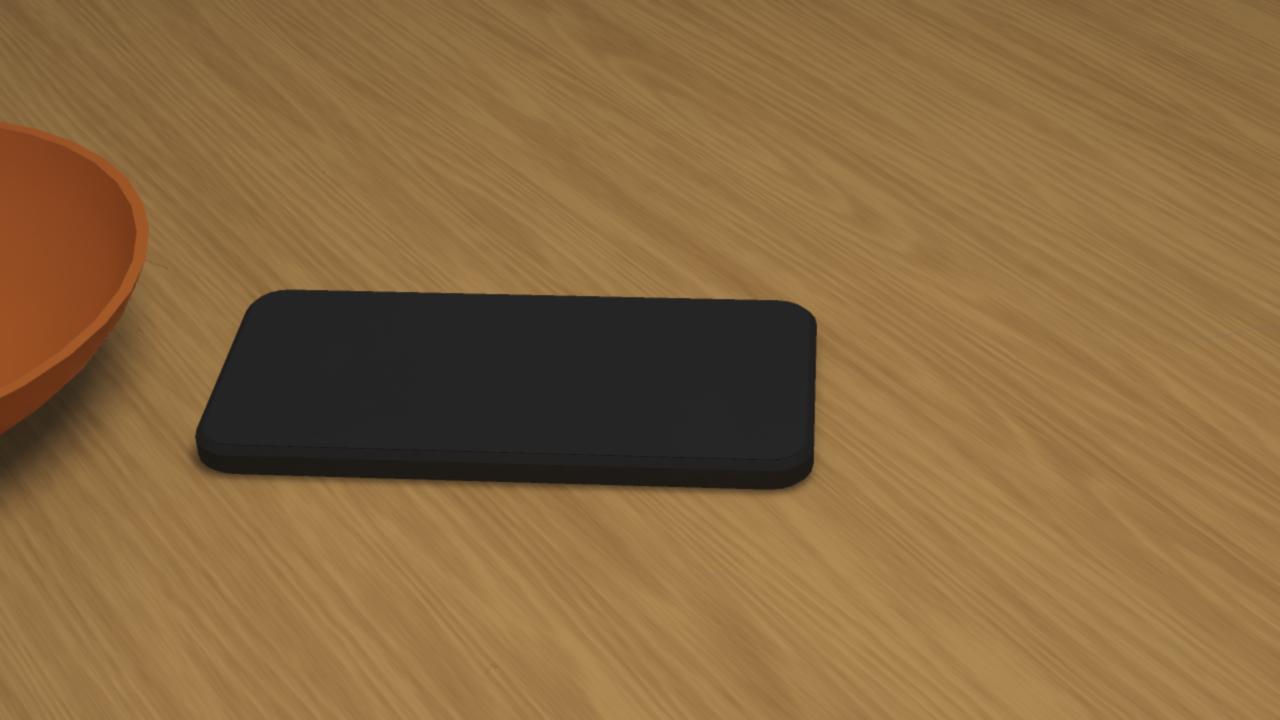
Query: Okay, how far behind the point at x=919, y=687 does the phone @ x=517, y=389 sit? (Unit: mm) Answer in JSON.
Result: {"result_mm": 75}
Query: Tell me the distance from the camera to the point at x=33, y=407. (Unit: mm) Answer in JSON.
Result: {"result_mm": 481}
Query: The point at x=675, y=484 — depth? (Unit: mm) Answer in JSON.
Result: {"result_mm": 485}
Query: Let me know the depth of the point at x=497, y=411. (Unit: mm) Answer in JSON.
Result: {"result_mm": 499}
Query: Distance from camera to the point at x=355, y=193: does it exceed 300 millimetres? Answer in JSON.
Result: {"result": true}
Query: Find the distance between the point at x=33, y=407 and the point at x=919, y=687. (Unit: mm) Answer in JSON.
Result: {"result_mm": 207}
